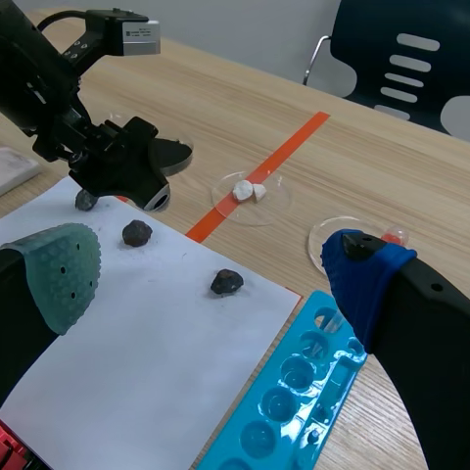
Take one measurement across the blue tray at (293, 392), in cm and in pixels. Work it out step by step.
Actual size ≈ 6.2 cm
Edge pixels: (256, 378), (331, 428)
Size in the image = sqrt((331 - 256)^2 + (428 - 378)^2) = 90 px
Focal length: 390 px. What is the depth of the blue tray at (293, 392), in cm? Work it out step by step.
Distance = focal length * actual size / size in the image = 390 * 6.2 / 90 = 26.9 cm
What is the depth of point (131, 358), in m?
0.303
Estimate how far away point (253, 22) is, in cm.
116.8
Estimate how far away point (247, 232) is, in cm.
40.7
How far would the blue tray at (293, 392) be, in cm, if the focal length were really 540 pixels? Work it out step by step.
Distance = focal length * actual size / size in the image = 540 * 6.2 / 90 = 37.2 cm
